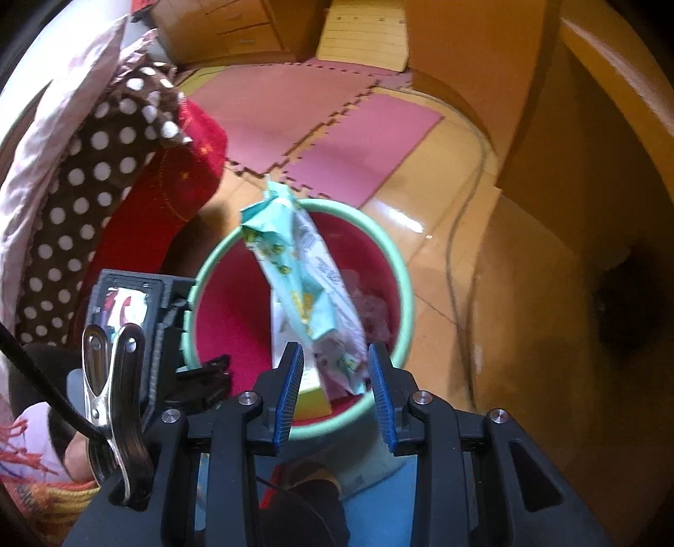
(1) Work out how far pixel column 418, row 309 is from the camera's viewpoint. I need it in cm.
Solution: 47.5
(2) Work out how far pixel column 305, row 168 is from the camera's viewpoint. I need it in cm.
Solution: 62.8
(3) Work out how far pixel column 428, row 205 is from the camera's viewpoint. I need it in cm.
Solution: 53.6
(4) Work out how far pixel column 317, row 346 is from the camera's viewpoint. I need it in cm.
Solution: 21.8
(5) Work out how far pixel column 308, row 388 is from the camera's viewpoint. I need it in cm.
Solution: 21.0
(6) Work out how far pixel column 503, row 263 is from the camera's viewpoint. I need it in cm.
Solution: 34.7
